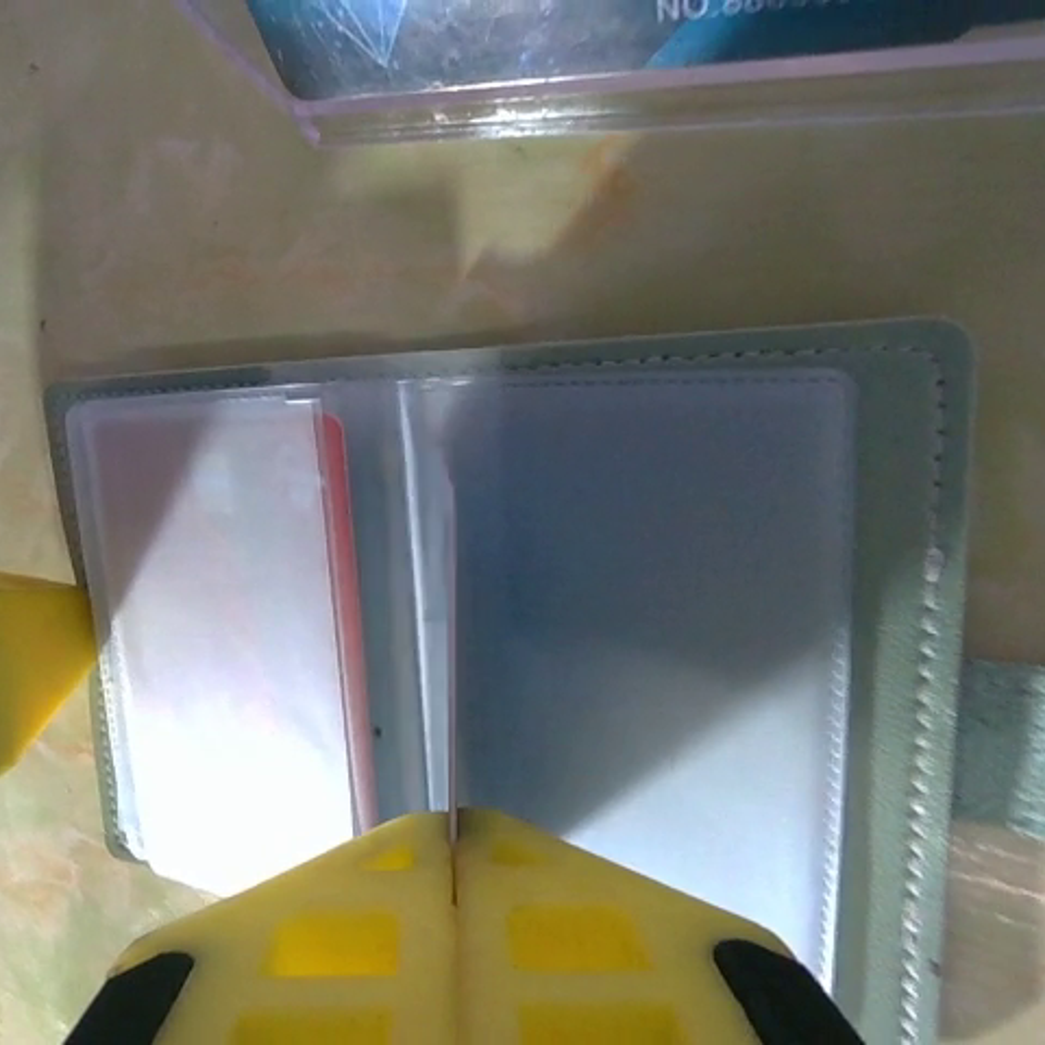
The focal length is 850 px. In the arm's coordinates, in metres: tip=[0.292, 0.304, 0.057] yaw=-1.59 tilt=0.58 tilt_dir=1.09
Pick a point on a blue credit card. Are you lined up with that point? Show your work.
Blue credit card: pixel (336, 48)
Spot straight below the gripper: (587, 719)
Error right in the image ≈ -0.030 m
Error up in the image ≈ 0.095 m
Image right, in the arm's axes = (cos(yaw), sin(yaw)) = (cos(-1.59), sin(-1.59)) = (-0.019, -1.000)
Image up, in the arm's axes = (-sin(yaw), cos(yaw)) = (1.000, -0.019)
Move = error right · image right + error up · image up = -0.030 · (-0.019, -1.000) + 0.095 · (1.000, -0.019) = (0.096, 0.028) m
Target = tip + move = (0.292, 0.304) + (0.096, 0.028) = (0.388, 0.332) m
Length of the move = √(0.096² + 0.028²) = 0.100 m
Lined up (within 0.02 m)? 0.100 ≥ 0.02, so no
